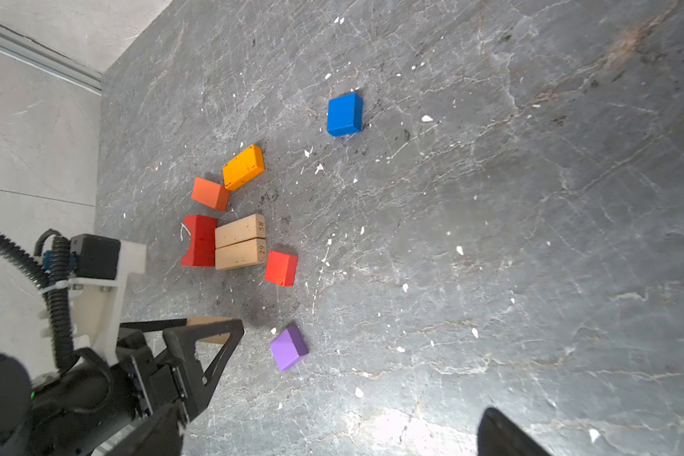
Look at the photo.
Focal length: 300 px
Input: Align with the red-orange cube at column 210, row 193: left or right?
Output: left
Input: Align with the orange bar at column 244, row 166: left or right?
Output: left
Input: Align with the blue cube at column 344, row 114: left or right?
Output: right
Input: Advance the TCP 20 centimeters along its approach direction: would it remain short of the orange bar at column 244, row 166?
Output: yep
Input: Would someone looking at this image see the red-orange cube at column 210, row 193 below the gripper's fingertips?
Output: nope
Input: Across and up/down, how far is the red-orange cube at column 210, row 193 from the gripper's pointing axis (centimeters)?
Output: left by 15.0 centimeters; down by 3.0 centimeters
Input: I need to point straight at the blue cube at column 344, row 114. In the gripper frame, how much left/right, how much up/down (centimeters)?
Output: right by 1.7 centimeters; up by 6.4 centimeters
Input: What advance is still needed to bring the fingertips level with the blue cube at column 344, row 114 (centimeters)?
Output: about 24.0 centimeters
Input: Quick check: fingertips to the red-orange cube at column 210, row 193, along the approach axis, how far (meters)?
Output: about 0.318 meters
